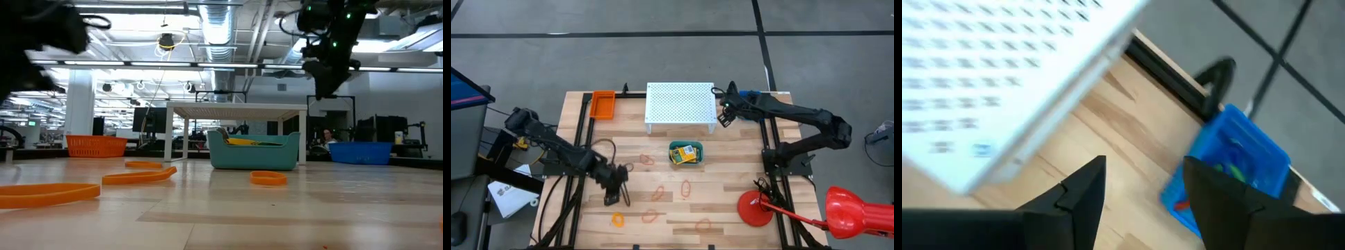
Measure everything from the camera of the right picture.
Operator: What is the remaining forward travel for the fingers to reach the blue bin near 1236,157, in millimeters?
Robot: 189 mm
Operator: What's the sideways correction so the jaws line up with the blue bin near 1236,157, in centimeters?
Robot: right 15.0 cm
